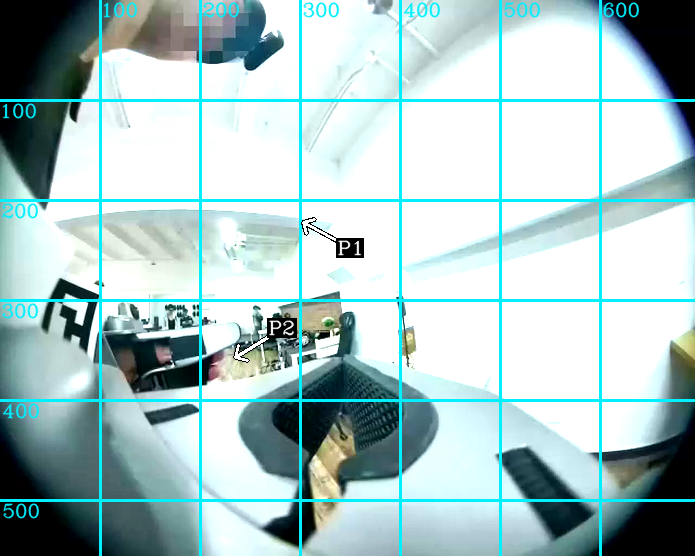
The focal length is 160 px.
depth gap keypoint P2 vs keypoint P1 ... 2.50 m
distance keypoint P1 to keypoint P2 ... 4.94 m
